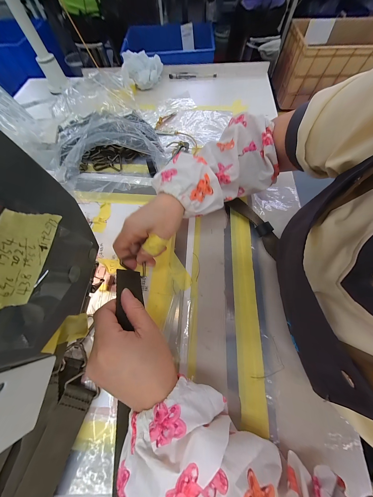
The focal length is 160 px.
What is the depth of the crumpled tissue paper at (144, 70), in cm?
46.6
